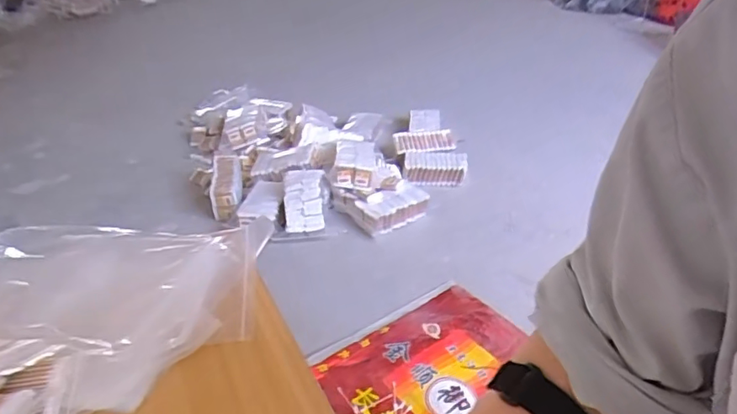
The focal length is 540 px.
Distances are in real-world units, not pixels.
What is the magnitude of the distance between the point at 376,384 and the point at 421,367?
0.11 metres

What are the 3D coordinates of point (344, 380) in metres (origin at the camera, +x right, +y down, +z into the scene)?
(-0.051, 0.369, 1.158)

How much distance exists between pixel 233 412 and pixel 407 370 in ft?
2.43

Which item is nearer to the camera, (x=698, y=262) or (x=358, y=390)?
(x=698, y=262)

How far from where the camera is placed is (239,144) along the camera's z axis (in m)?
2.06

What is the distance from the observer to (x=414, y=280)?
5.156 feet

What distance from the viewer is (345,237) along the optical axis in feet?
5.29

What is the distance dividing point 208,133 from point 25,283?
1814 mm

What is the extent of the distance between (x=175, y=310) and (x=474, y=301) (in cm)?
93.1

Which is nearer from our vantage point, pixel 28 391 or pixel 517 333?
pixel 28 391

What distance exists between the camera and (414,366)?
118.0 cm

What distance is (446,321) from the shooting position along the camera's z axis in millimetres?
1298

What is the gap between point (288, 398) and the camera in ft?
1.63

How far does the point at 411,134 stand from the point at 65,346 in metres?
1.62

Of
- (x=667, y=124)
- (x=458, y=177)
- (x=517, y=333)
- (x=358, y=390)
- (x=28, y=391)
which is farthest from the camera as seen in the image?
(x=458, y=177)

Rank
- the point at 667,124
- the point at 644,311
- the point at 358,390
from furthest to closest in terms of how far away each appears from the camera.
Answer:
the point at 358,390, the point at 644,311, the point at 667,124

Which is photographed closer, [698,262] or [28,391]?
[698,262]

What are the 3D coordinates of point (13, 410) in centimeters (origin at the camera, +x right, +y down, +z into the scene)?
(-28.0, 16.0, 43.0)

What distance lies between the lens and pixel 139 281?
1.972 ft

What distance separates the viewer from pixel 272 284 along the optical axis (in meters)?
1.52

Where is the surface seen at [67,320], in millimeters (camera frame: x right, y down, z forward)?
(-297, 112, 537)

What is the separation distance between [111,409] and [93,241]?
246mm

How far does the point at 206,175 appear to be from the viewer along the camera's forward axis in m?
2.02
